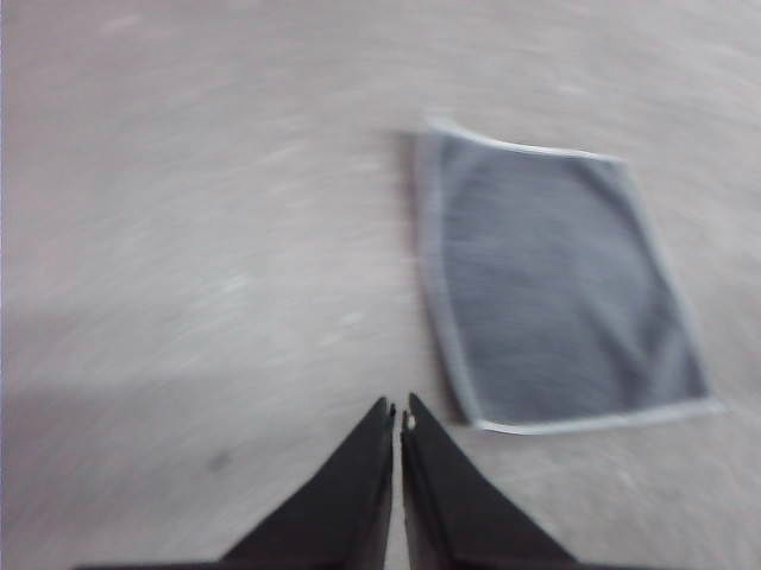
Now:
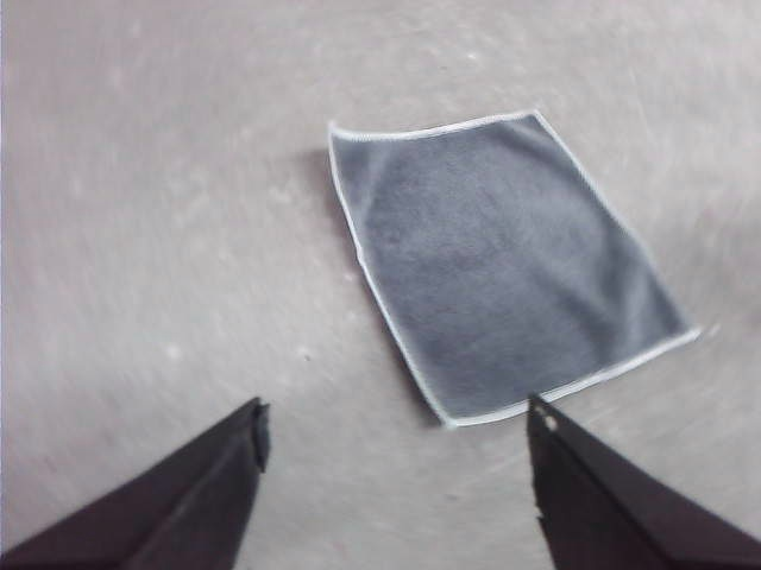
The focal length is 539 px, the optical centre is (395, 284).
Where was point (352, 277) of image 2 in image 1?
[410, 261]
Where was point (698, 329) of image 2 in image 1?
[720, 401]
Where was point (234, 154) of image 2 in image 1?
[332, 114]
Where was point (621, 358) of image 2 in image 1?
[643, 408]
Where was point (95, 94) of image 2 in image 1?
[216, 18]
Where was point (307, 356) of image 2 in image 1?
[353, 324]
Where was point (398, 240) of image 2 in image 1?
[466, 240]
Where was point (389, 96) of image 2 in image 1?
[485, 103]
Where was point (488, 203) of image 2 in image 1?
[554, 230]
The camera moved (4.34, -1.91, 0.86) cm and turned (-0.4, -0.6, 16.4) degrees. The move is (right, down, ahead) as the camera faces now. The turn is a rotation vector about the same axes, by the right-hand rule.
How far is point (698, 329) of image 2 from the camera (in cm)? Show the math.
Match in image 1: (720, 401)
Lens distortion: small
With the camera's turn undone = (720, 401) rotated by (0.4, 0.6, -16.4) degrees = (747, 300)
Parallax in x = 747 - 698 = 49 px
Pixels from centre = 747 - 395 = 352 px
Depth = (focal length × move right - pixels from centre × move ahead) / parallax = (539 × 4.34 - 352 × 0.86) / 49 = (2339.26 - 302.72) / 49 = 2036.54 / 49 = 41.6 cm
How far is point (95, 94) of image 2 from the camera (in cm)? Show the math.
Match in image 1: (216, 18)
Lens distortion: small
With the camera's turn undone = (216, 18) rotated by (0.4, 0.6, -16.4) degrees = (153, 75)
Parallax in x = 153 - 95 = 58 px
Pixels from centre = 153 - 395 = -242 px
Depth = (focal length × move right - pixels from centre × move ahead) / parallax = (539 × 4.34 - (-242) × 0.86) / 58 = (2339.26 - (-208.12)) / 58 = 2547.38 / 58 = 43.9 cm
